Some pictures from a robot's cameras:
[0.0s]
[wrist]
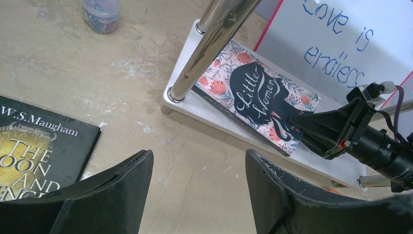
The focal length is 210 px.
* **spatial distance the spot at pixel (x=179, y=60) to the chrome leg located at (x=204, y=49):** 148 millimeters
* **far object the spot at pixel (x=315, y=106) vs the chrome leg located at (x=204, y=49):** The spot at pixel (x=315, y=106)
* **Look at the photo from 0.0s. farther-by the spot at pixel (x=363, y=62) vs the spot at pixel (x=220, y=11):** 321 millimeters
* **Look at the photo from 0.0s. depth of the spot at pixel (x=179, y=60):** 363 millimeters
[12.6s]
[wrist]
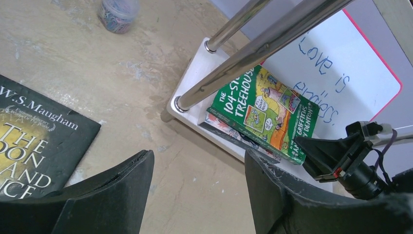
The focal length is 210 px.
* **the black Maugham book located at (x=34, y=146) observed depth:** 257 millimeters
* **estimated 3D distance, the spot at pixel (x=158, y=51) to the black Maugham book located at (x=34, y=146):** 270 millimeters
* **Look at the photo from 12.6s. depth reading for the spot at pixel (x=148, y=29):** 435 millimeters
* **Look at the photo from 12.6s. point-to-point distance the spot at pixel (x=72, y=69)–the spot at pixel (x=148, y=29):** 178 millimeters
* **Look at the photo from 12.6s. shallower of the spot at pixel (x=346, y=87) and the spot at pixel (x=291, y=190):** The spot at pixel (x=291, y=190)
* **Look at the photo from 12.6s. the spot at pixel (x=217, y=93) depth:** 334 millimeters
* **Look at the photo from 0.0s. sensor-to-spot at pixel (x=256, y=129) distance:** 340 millimeters
